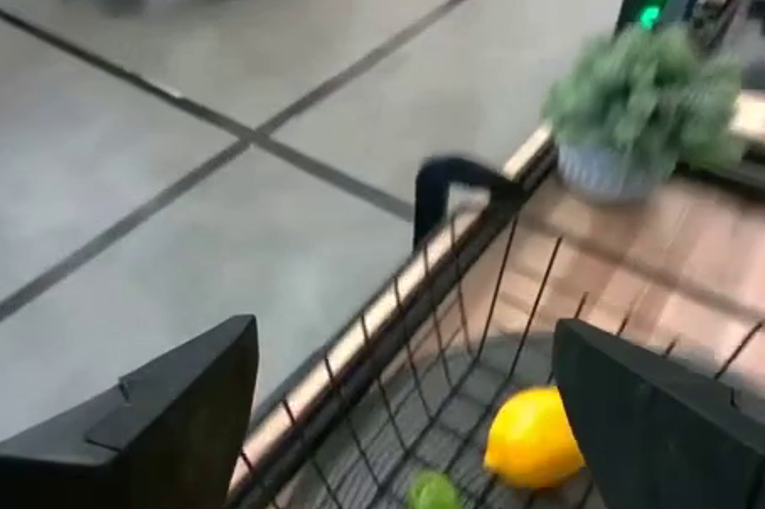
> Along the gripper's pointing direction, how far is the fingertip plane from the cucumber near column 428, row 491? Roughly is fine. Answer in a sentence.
In the gripper's forward direction, the gap from the tips to the cucumber near column 428, row 491 measures 14 centimeters.
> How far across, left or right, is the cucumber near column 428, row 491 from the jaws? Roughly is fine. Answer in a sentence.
Laterally, the cucumber near column 428, row 491 lies away from the gripper tips by 2 centimeters right.
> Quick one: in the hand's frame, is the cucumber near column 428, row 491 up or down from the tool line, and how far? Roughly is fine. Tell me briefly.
Move 17 centimeters down.
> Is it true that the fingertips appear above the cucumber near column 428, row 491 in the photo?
Yes.
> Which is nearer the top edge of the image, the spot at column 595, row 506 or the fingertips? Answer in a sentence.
The fingertips are nearer the top of the image than the spot at column 595, row 506.
